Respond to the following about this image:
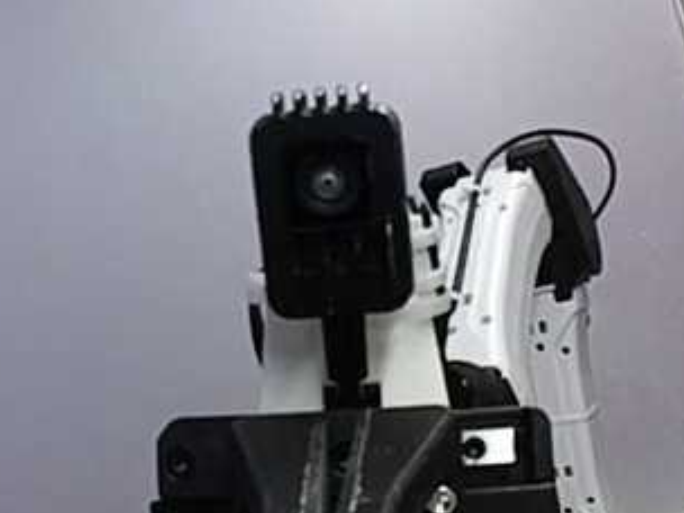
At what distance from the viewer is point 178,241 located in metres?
0.757

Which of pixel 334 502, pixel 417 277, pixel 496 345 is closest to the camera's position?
pixel 334 502

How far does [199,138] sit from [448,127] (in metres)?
0.245

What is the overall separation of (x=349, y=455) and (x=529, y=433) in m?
0.059

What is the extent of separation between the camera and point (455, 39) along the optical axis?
0.697 metres

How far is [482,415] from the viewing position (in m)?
0.186

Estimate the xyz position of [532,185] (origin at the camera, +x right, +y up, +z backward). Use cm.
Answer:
(11.6, 4.4, -45.4)

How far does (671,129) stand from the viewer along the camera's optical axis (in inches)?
26.93

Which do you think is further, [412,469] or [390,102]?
[390,102]

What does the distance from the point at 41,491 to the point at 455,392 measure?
0.691 metres

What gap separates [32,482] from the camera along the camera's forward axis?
822 millimetres

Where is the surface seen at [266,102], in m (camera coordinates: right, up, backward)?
(-0.073, 0.150, -0.726)

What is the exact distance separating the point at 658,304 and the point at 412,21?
1.199 feet

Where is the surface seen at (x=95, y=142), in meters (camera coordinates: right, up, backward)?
(-0.254, 0.120, -0.751)

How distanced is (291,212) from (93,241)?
0.644m

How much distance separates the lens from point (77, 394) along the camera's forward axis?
79.7 cm

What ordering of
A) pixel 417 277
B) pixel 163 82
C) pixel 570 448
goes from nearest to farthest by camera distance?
pixel 417 277, pixel 570 448, pixel 163 82

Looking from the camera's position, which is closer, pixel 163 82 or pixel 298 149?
pixel 298 149

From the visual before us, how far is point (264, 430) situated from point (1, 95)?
2.371 ft

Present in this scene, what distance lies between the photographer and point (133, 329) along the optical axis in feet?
2.547

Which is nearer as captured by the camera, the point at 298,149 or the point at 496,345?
the point at 298,149

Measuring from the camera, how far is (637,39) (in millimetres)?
675

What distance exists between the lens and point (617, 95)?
0.686 metres
